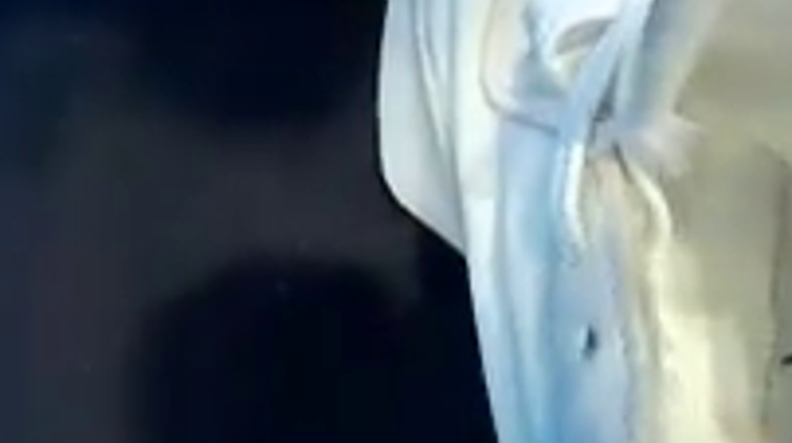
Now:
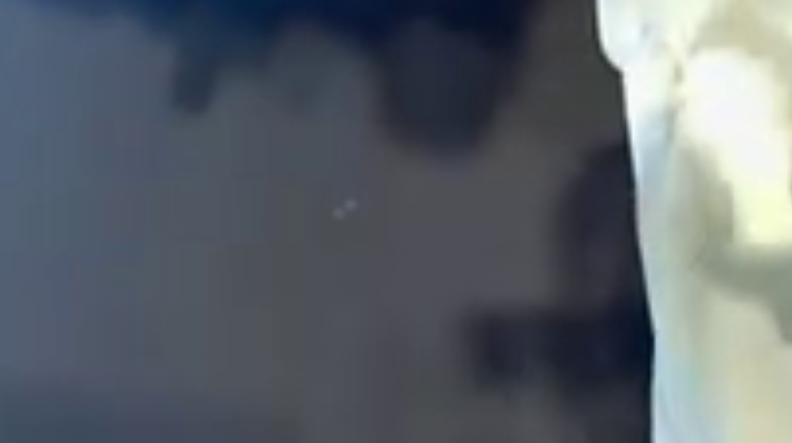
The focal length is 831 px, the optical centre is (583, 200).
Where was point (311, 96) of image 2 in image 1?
out of view
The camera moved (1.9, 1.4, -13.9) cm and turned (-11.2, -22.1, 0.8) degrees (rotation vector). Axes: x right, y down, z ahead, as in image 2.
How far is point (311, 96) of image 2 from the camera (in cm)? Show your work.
Same point in image 1: out of view, so can't triangulate
Estimated depth ≈ 36.7 cm
